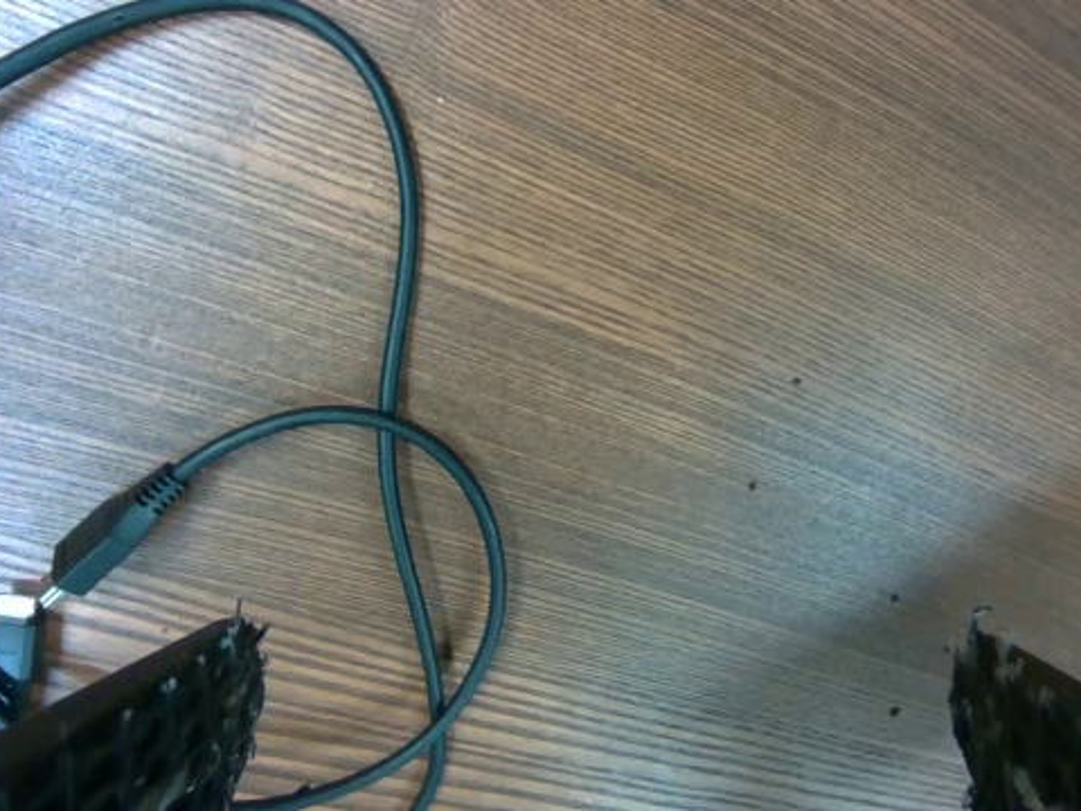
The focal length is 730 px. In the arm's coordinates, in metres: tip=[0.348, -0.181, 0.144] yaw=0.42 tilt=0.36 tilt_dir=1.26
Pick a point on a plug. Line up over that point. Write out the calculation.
Plug: at (109, 532)
Spot straight below the gripper: (499, 422)
Error right in the picture: about -0.113 m
Error up in the picture: about -0.024 m
Picture right, in the arm's axes = (cos(yaw), sin(yaw)) = (cos(0.42), sin(0.42)) = (0.913, 0.408)
Picture up, in the arm's axes = (-sin(yaw), cos(yaw)) = (-0.408, 0.913)
Move = error right * picture right + error up * picture up = -0.113 * (0.913, 0.408) + (-0.024) * (-0.408, 0.913) = (-0.093, -0.068) m
Target = tip + move = (0.348, -0.181) + (-0.093, -0.068) = (0.255, -0.249) m
Length of the move = sqrt((-0.093)^2 + (-0.068)^2) = 0.115 m
Lined up before the move (within 0.02 m)? 0.115 >= 0.02, so no
